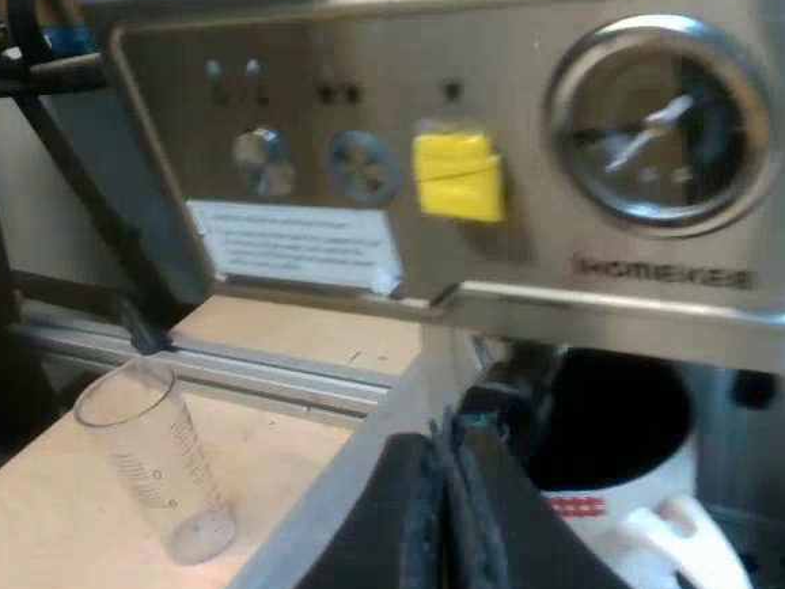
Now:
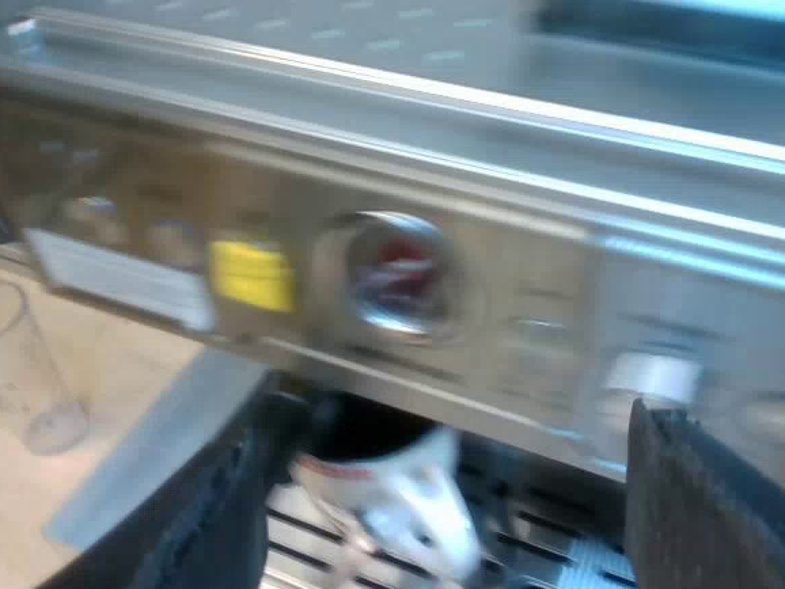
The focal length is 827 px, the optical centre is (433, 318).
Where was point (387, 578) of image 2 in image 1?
out of view
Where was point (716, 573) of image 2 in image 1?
on the gripper
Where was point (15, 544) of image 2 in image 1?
out of view
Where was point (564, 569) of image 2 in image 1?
out of view
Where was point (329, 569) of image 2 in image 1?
out of view
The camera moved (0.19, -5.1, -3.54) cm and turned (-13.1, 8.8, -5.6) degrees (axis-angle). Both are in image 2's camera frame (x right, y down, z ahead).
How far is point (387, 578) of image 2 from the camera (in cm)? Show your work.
Match in image 1: out of view, so can't triangulate
Depth by eye: about 40.0 cm
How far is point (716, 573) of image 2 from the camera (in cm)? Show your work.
Match in image 1: it moves with the camera, so can't triangulate
Depth by eye: about 9.8 cm
